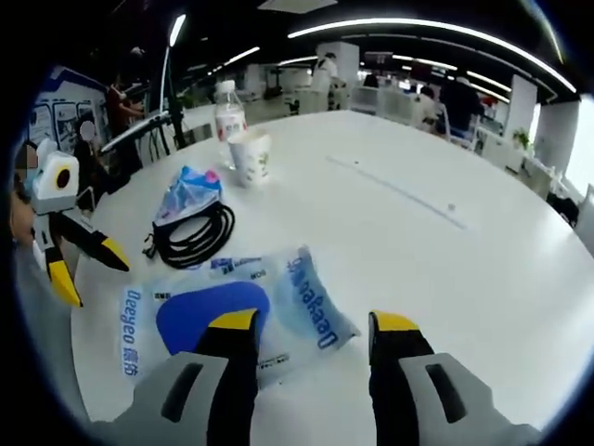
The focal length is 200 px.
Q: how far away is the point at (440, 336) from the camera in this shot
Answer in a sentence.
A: The camera is separated from the point at (440, 336) by 12.3 cm.
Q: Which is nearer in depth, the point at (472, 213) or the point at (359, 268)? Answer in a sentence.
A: Of the two, the point at (472, 213) and the point at (359, 268), the one nearest the camera is the point at (359, 268).
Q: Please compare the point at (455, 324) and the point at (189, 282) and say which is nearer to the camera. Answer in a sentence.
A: Weighing the point at (455, 324) against the point at (189, 282) for camera distance, the nearer is the point at (455, 324).
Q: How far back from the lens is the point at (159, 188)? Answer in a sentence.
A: Measured from the camera, the point at (159, 188) is 33.1 cm away.
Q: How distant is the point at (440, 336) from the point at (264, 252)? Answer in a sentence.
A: The actual distance between the point at (264, 252) and the point at (440, 336) is close to 19.3 cm.
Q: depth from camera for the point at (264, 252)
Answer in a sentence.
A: The range from the camera to the point at (264, 252) is 20.3 cm.
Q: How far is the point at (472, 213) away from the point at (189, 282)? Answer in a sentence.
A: A straight line from the point at (472, 213) to the point at (189, 282) would be 41.5 cm long.
